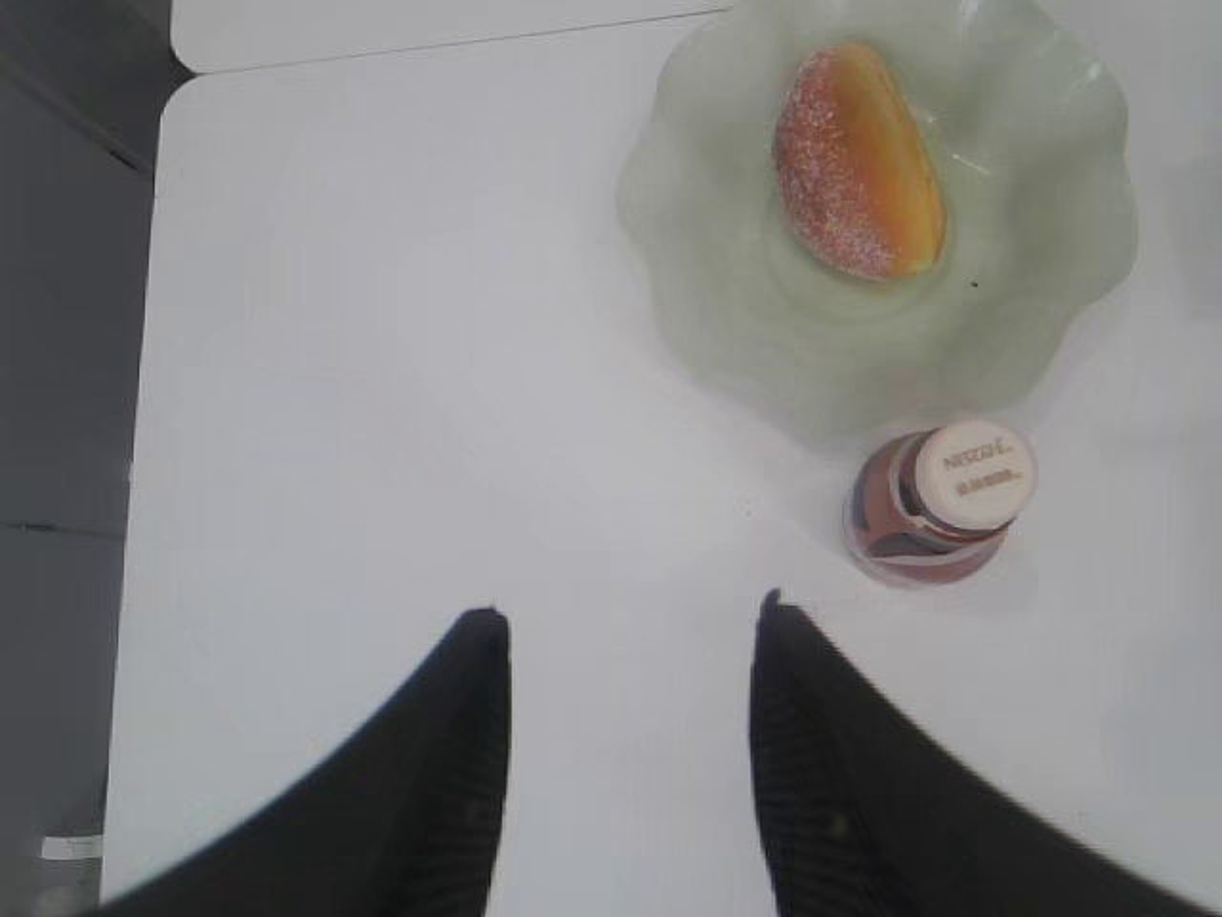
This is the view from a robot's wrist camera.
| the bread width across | 6.3 cm |
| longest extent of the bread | 10.7 cm |
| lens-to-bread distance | 40.3 cm |
